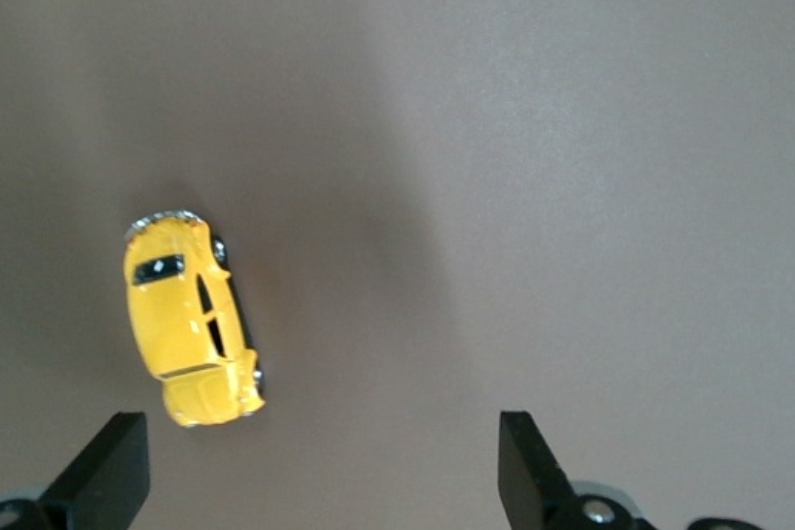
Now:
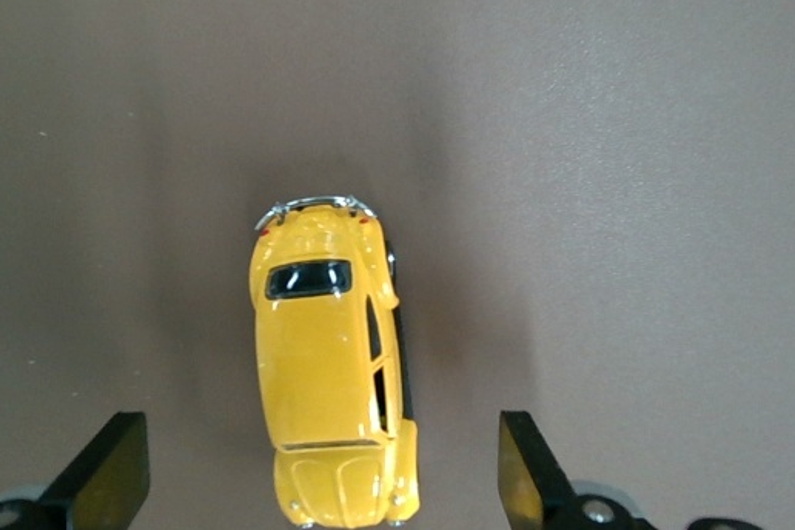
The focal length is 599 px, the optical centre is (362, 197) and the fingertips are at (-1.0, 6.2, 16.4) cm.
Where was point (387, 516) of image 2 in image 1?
[240, 411]
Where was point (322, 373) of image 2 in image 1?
[175, 327]
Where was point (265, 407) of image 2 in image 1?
[143, 353]
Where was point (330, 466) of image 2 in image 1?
[194, 384]
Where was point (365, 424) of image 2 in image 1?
[207, 354]
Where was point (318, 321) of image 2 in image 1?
[168, 295]
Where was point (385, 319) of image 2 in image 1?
[216, 285]
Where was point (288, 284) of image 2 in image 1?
[147, 273]
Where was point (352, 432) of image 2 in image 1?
[199, 360]
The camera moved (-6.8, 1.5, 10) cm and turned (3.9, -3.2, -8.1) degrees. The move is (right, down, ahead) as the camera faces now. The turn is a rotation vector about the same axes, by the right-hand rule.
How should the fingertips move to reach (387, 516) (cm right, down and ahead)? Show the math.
In image 1: (240, 411)
Lens distortion: small
Corrected for the turn = (240, 411) rotated by (-3.9, 3.2, 8.1) degrees = (240, 438)
Shift in x = 240 − 387 = -147 px
Pixels from centre = 240 − 362 = -122 px
Depth = (focal length × move right − pixels from centre × move ahead) / shift = (599 × (-6.8) − (-122) × 10) / (-147) = (-4073.2 − (-1220)) / (-147) = -2853.2 / (-147) = 19.4 cm
Right of the camera = (x − centre x) × depth / focal length = (387 − 362) × 19.4 / 599 = 0.8 cm
Down from the camera = (y − centre y) × depth / focal length = (516 − 197) × 19.4 / 599 = 10.3 cm
From the fingertips = (right, down, depth) − fingertips = (0.8, 10.3, 19.4) − (-1.0, 6.2, 16.4) = (1.8, 4.1, 3.0) cm
Is that point where the fingertips would close? no
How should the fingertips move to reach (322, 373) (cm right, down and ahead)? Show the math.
In image 1: (175, 327)
Lens distortion: small
Corrected for the turn = (175, 327) rotated by (-3.9, 3.2, 8.1) degrees = (189, 342)
Shift in x = 189 − 322 = -133 px
Pixels from centre = 189 − 362 = -173 px
Depth = (focal length × move right − pixels from centre × move ahead) / shift = (599 × (-6.8) − (-173) × 10) / (-133) = (-4073.2 − (-1730)) / (-133) = -2343.2 / (-133) = 17.6 cm
Right of the camera = (x − centre x) × depth / focal length = (322 − 362) × 17.6 / 599 = -1.2 cm
Down from the camera = (y − centre y) × depth / focal length = (373 − 197) × 17.6 / 599 = 5.2 cm
From the fingertips = (right, down, depth) − fingertips = (-1.2, 5.2, 17.6) − (-1.0, 6.2, 16.4) = (-0.2, -1.0, 1.2) cm
Is that point where the fingertips would close? maybe
